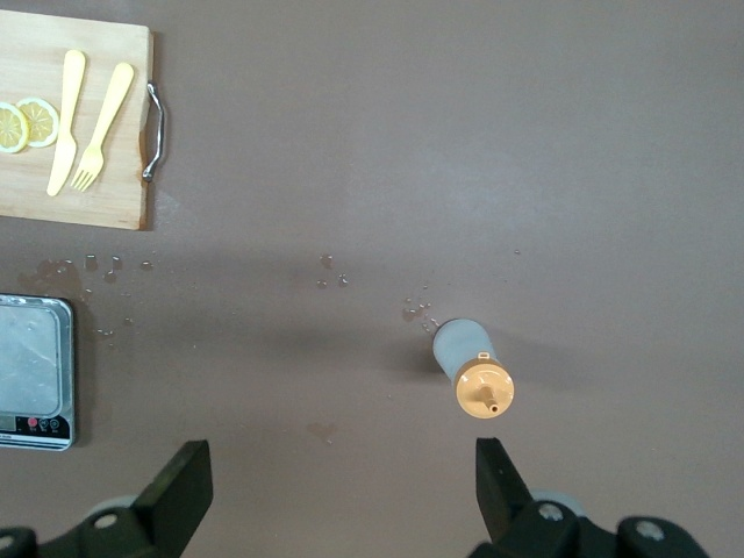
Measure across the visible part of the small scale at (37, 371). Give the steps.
Physical size: about 20.3 cm
Opposite edges: (37, 297), (37, 448)
Size in the image = 448 - 297 = 151 px
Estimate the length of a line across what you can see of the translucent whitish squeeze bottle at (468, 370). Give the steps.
Physical size: about 4.8 cm
Opposite edges: (451, 380), (495, 356)
Size in the image = sqrt((495 - 451)^2 + (380 - 356)^2) = 50 px
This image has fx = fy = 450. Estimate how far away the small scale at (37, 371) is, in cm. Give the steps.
Depth = focal length * physical size / size in the image = 450 * 20.3 / 151 = 60.5 cm
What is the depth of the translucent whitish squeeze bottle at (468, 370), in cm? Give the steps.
Depth = focal length * physical size / size in the image = 450 * 4.8 / 50 = 43.2 cm
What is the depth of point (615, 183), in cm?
53.7
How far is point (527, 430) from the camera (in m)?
0.58
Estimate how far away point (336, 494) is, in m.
0.60
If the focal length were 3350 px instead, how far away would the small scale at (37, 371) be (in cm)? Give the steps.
Depth = focal length * physical size / size in the image = 3350 * 20.3 / 151 = 450.4 cm
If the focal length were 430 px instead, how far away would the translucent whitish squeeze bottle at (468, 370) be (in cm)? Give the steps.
Depth = focal length * physical size / size in the image = 430 * 4.8 / 50 = 41.3 cm
